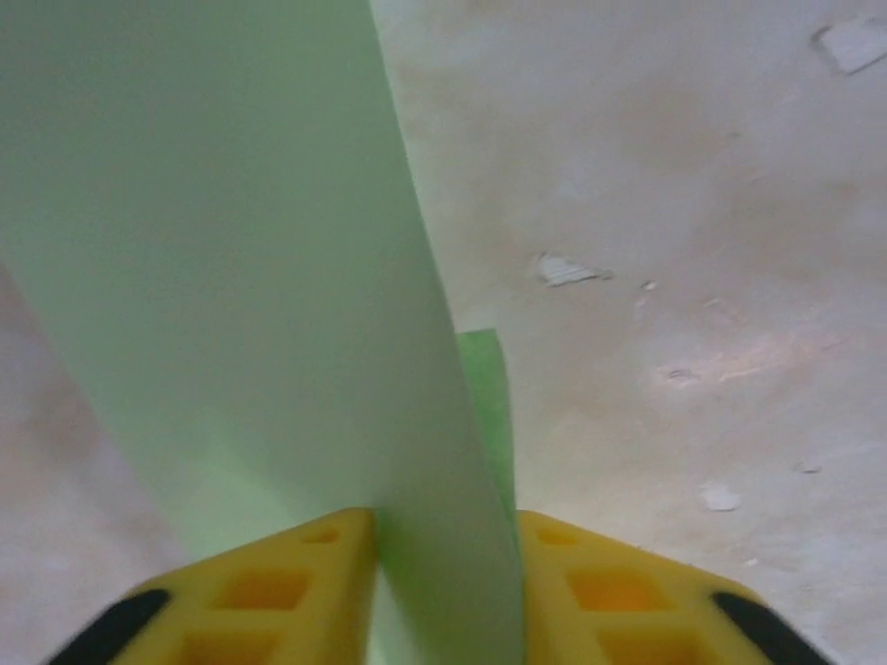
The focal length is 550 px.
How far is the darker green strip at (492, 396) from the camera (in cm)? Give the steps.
True span ≈ 3.0 cm
Edge pixels: (476, 332), (515, 484)
Apparent span = √((515 − 476)² + (484 − 332)²) = 157 px
Depth = focal length × true span ÷ apparent span = 550 × 3.0 ÷ 157 = 10.5 cm
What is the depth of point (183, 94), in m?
0.09
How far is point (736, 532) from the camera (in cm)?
10.7
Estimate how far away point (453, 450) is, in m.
0.10
